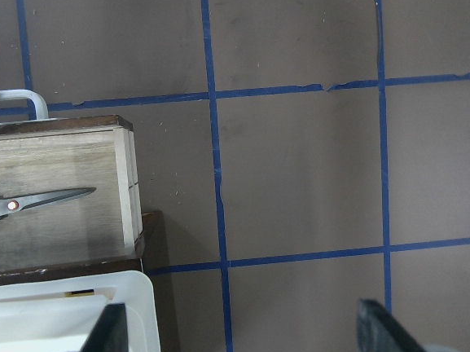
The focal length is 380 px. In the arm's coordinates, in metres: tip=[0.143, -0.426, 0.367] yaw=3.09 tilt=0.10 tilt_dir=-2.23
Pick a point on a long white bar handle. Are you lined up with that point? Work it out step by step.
Long white bar handle: at (3, 94)
Where the gripper would land: (207, 208)
Error right in the picture ≈ -0.202 m
Error up in the picture ≈ 0.136 m
Picture right, in the arm's axes = (cos(yaw), sin(yaw)) = (cos(3.09), sin(3.09)) = (-0.999, 0.052)
Picture up, in the arm's axes = (-sin(yaw), cos(yaw)) = (-0.052, -0.999)
Move = error right · picture right + error up · picture up = -0.202 · (-0.999, 0.052) + 0.136 · (-0.052, -0.999) = (0.195, -0.146) m
Target = tip + move = (0.143, -0.426) + (0.195, -0.146) = (0.338, -0.572) m
Distance to move = √(0.195² + (-0.146)²) = 0.244 m
Lined up (within 0.02 m)? 0.244 ≥ 0.02, so no
